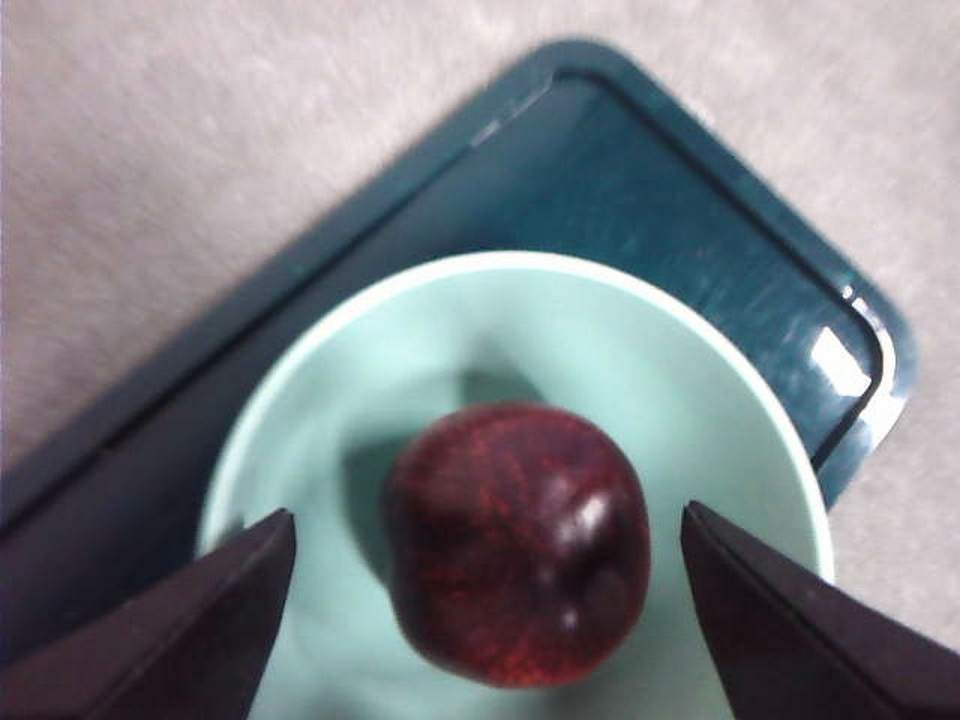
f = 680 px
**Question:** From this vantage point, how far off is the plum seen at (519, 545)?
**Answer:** 0.120 meters

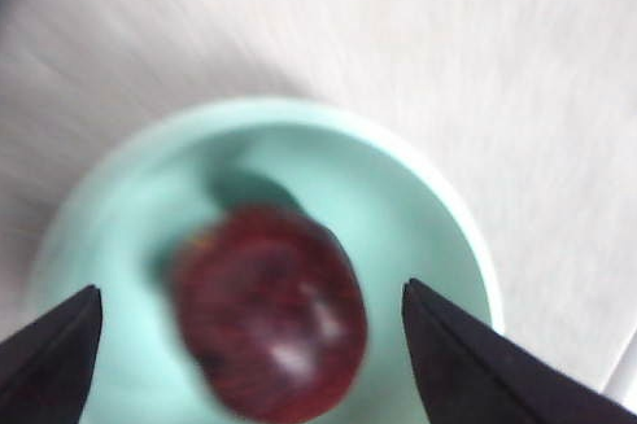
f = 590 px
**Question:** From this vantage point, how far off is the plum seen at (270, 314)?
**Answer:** 0.146 meters

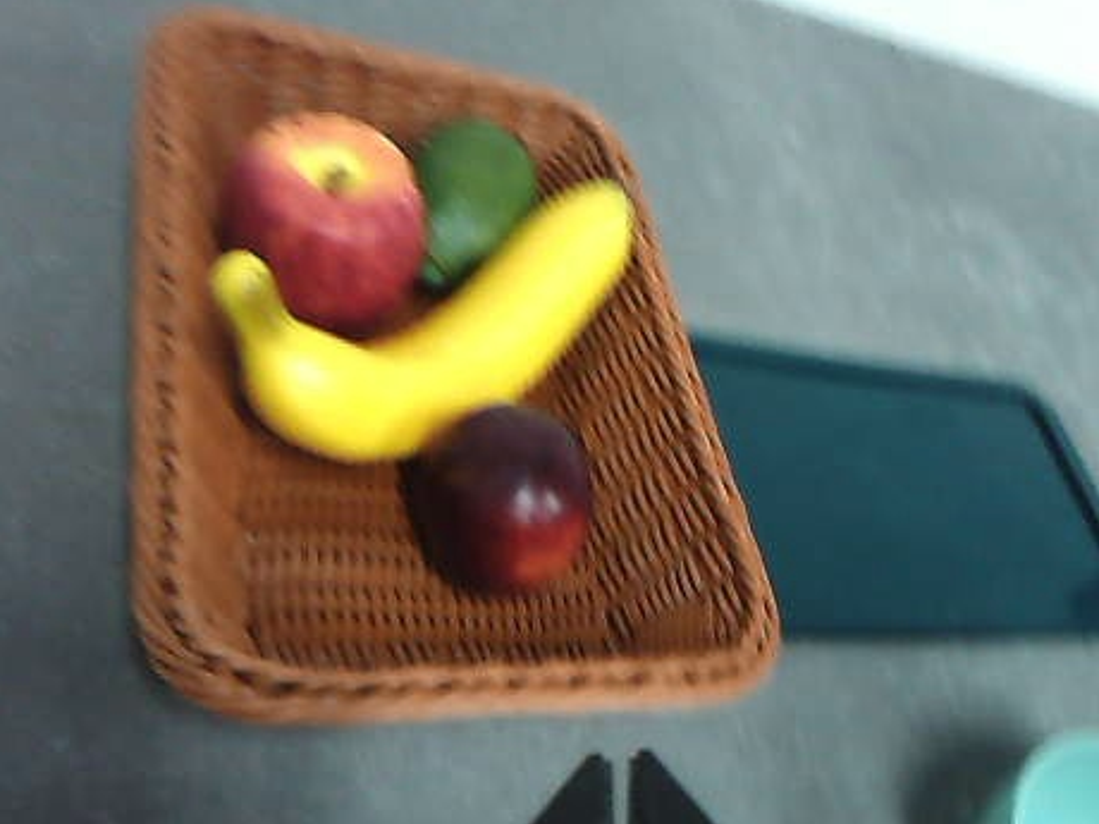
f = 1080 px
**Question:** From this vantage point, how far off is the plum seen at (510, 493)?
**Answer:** 0.340 meters

